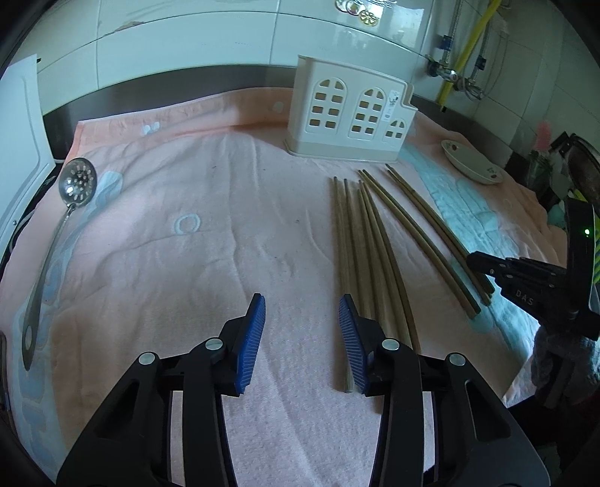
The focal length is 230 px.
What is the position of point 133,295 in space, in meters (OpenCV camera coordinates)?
(-0.128, 0.040, 0.137)

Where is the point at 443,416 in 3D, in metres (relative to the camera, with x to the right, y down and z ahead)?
(0.039, 0.048, 0.040)

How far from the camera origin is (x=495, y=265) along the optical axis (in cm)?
16.8

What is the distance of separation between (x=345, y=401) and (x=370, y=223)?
6.81 inches

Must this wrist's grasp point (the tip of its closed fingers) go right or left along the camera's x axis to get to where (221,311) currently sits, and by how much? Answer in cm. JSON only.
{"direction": "left", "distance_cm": 5.5}

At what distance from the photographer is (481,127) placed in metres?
0.491

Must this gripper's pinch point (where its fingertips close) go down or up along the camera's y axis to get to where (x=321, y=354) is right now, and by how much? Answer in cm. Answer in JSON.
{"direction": "down", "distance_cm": 4.0}

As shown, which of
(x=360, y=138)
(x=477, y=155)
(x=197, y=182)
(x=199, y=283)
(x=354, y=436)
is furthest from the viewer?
(x=477, y=155)

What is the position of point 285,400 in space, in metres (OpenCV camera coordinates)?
(-0.010, 0.096, 0.116)

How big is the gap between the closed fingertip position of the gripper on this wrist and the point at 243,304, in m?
0.049

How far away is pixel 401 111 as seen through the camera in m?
0.284

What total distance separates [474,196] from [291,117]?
0.367 metres

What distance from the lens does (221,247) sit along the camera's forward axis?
0.184m

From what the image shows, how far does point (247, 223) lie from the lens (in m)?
0.207

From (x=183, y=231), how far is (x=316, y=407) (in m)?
0.176

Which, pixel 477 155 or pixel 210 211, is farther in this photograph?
pixel 477 155

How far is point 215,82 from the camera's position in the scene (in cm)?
29.9

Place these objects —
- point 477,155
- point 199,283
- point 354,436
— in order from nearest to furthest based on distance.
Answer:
1. point 354,436
2. point 199,283
3. point 477,155

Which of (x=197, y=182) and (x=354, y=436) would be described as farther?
(x=197, y=182)

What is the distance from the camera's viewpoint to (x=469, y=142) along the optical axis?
493mm

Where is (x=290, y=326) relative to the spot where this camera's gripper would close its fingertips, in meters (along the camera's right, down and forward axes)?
(-0.008, 0.023, 0.020)

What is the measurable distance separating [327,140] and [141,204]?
9.88 inches

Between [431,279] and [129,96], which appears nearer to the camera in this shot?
[431,279]

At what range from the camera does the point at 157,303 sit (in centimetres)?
13.9

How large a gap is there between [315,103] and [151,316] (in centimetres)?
29.0

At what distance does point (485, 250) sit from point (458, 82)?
50.1cm

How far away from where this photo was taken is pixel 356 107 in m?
0.266
